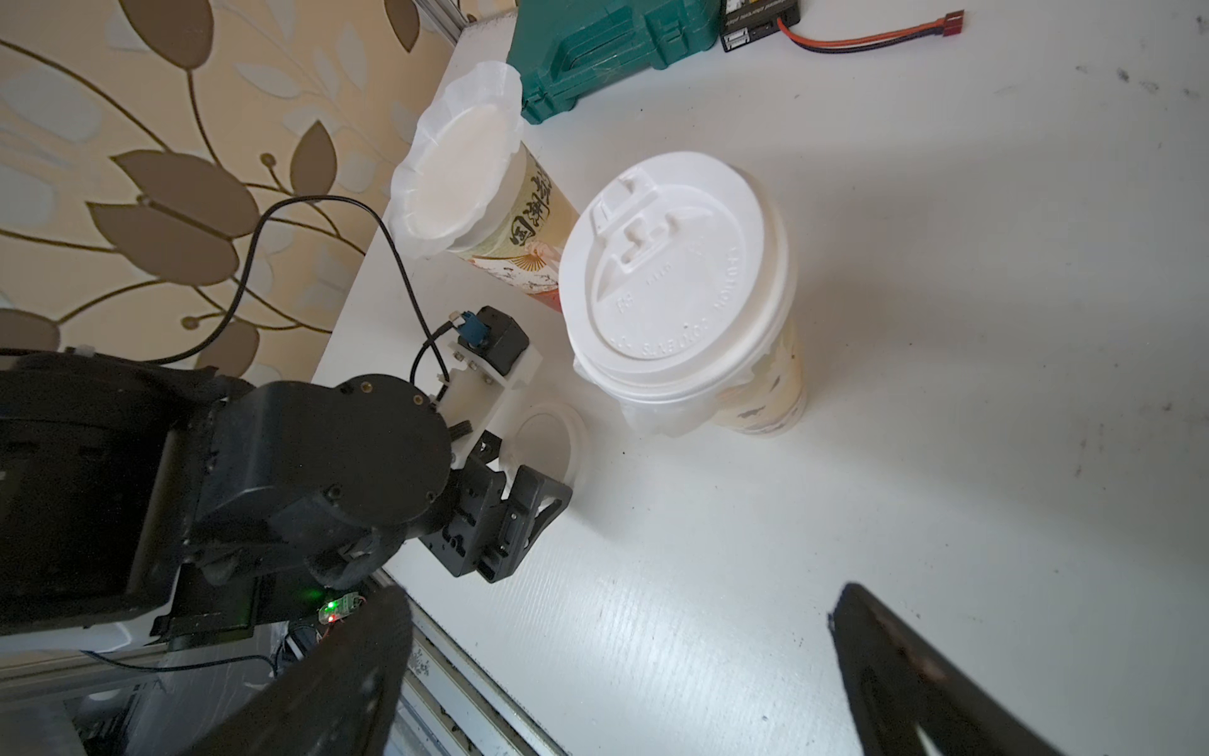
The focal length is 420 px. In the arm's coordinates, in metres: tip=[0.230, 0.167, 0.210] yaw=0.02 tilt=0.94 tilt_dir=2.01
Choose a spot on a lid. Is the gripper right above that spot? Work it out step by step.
Lid: at (665, 245)
Spot straight below the gripper: (777, 570)
Gap right in the picture: about 0.005 m (as if seen from straight overhead; perspective puts the point's pixel left of the landing spot)
Gap up in the picture: about 0.107 m
Picture right, in the arm's axes = (cos(yaw), sin(yaw)) = (cos(0.02), sin(0.02)) = (1.000, 0.020)
Picture up, in the arm's axes = (-sin(yaw), cos(yaw)) = (-0.020, 1.000)
Move = gap right * picture right + gap up * picture up = 0.005 * (1.000, 0.020) + 0.107 * (-0.020, 1.000) = (0.003, 0.107) m
Goal = tip + move = (0.230, 0.167) + (0.003, 0.107) = (0.233, 0.274) m
Length of the move = sqrt(0.003^2 + 0.107^2) = 0.107 m
Lined up (within 0.02 m)? 0.107 >= 0.02, so no
